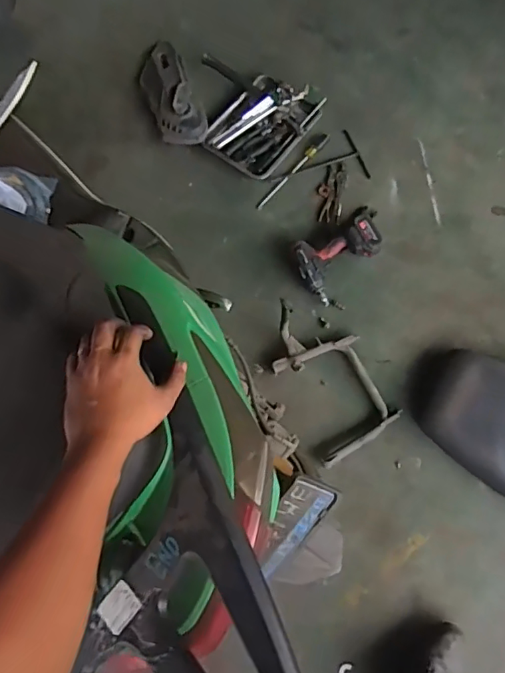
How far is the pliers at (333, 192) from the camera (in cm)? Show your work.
Opposite edges: (334, 163), (326, 223)
True size across the view ≈ 18.9 cm
Size in the image = √((334 − 326)² + (223 − 163)²) = 61 px
Focal length ≈ 510 px
Distance = focal length × true size ÷ size in the image = 510 × 18.9 ÷ 61 = 158.0 cm
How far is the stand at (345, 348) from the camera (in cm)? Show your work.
Opposite edges: (281, 297), (365, 444)
True size across the view ≈ 43.8 cm
Size in the image = √((365 − 281)² + (444 − 297)²) = 169 px
Distance = focal length × true size ÷ size in the image = 510 × 43.8 ÷ 169 = 132.2 cm
